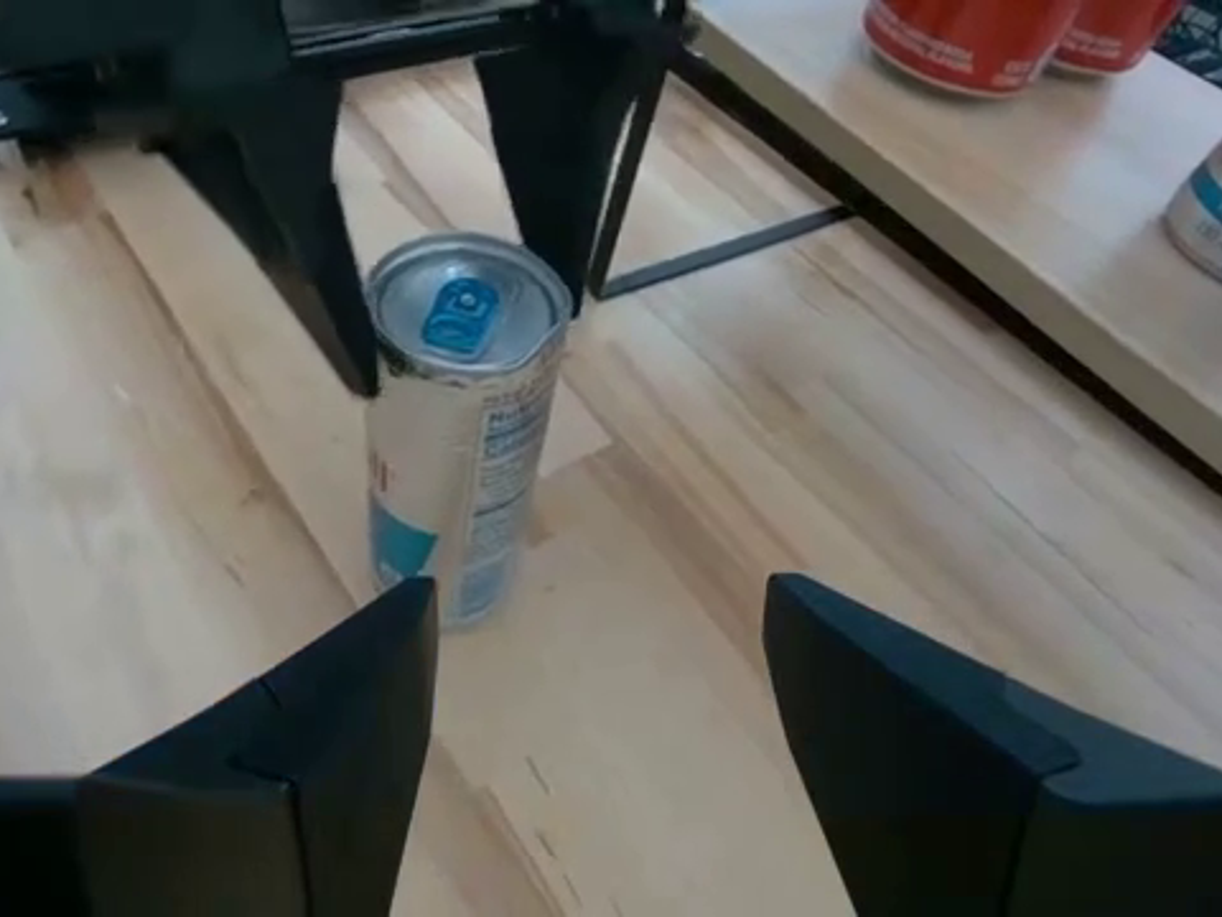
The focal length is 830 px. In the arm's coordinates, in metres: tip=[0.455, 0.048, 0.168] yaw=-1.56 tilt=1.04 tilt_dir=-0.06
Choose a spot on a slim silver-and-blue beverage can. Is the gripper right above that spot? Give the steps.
Slim silver-and-blue beverage can: at (464, 419)
Where the gripper would land: (493, 899)
Offset right in the image ~ -0.021 m
Offset up in the image ~ 0.083 m
Image right, in the arm's axes = (cos(yaw), sin(yaw)) = (cos(-1.56), sin(-1.56)) = (0.011, -1.000)
Image up, in the arm's axes = (-sin(yaw), cos(yaw)) = (1.000, 0.011)
Move = offset right * image right + offset up * image up = -0.021 * (0.011, -1.000) + 0.083 * (1.000, 0.011) = (0.083, 0.022) m
New position = tip + move = (0.455, 0.048) + (0.083, 0.022) = (0.538, 0.070) m
Length of the move = sqrt(0.083**2 + 0.022**2) = 0.086 m
Lined up (within 0.02 m)? 0.086 >= 0.02, so no
